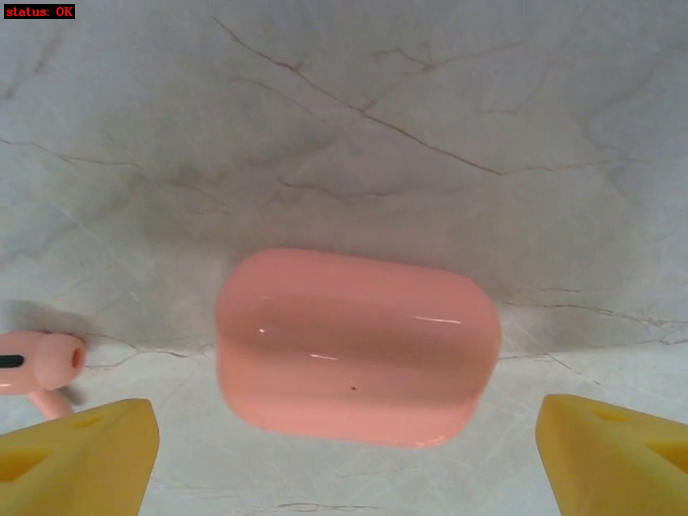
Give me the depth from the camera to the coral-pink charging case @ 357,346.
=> Approximately 0.082 meters
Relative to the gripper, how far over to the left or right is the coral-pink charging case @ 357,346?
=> 0.002 meters right
